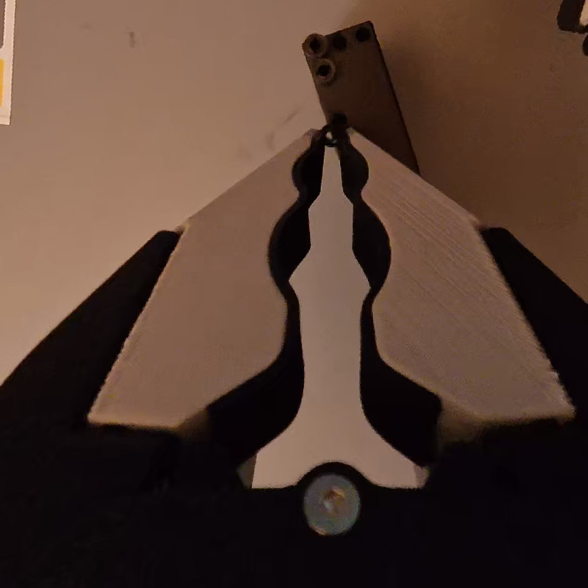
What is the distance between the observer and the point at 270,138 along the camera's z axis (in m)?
0.212

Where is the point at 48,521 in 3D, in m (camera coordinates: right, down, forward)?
(-0.026, 0.023, 0.063)

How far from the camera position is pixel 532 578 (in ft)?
0.171

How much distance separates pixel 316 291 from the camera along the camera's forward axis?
231 millimetres

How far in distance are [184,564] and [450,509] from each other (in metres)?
0.027

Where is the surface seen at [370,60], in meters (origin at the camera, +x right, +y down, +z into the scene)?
(0.025, -0.077, 0.149)

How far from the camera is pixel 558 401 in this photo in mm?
68

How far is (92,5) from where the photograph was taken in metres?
0.202

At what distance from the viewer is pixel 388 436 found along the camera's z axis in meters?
0.082

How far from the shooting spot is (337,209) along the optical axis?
219 millimetres

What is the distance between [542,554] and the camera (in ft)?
0.175

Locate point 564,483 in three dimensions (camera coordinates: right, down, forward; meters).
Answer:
(0.031, 0.021, 0.061)

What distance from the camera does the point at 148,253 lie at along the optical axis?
0.306 feet
